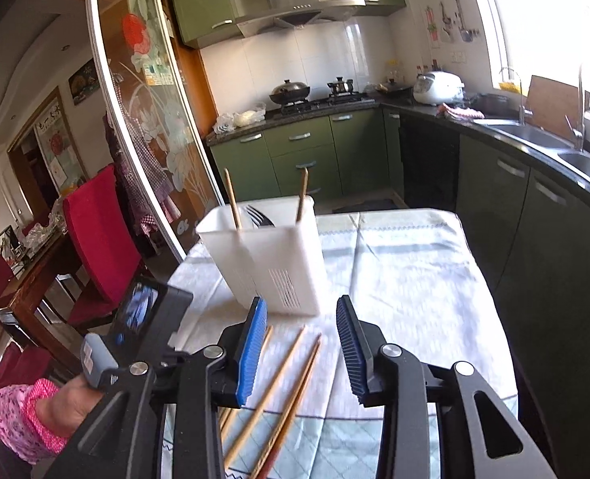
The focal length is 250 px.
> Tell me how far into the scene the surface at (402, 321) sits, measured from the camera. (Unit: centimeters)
29.6 cm
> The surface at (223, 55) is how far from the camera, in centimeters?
167.2 cm
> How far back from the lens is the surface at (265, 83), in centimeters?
185.4 cm
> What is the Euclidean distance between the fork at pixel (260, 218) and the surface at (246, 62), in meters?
2.100 m
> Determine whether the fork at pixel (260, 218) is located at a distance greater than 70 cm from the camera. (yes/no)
no
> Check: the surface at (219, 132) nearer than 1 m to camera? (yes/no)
no
